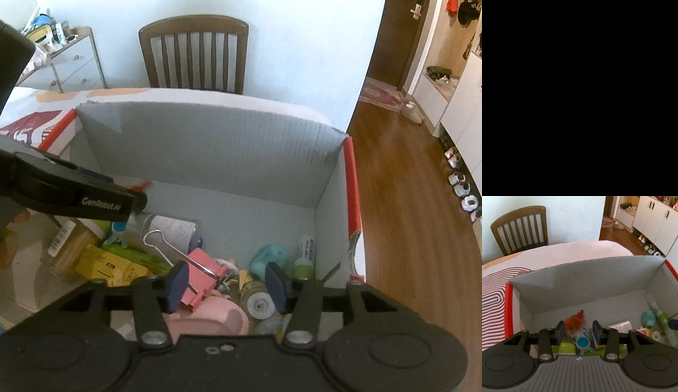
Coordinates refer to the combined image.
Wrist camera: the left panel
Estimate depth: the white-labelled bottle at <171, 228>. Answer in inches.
7.9 inches
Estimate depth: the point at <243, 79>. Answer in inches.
39.0 inches
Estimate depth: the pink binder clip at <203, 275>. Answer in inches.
7.1 inches
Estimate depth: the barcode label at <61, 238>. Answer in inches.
7.2 inches
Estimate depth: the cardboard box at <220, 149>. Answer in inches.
9.1 inches
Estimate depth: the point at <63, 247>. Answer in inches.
7.1 inches
